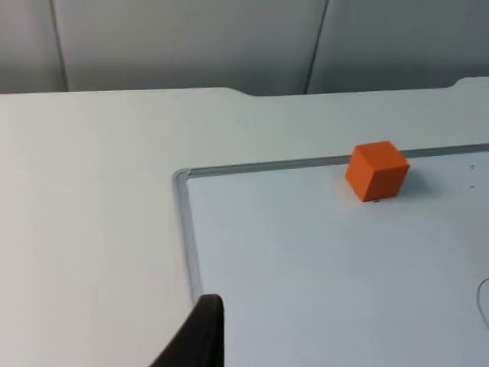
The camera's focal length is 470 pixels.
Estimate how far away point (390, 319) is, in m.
0.464
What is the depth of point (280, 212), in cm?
54.6
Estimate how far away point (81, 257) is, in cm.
47.9
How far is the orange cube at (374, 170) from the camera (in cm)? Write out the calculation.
True size ≈ 7.8 cm
Opposite edges: (345, 176), (409, 165)
Size in the image = √((409 − 345)² + (176 − 165)²) = 65 px
Distance from the camera = focal length × true size ÷ size in the image = 470 × 7.8 ÷ 65 = 56.4 cm
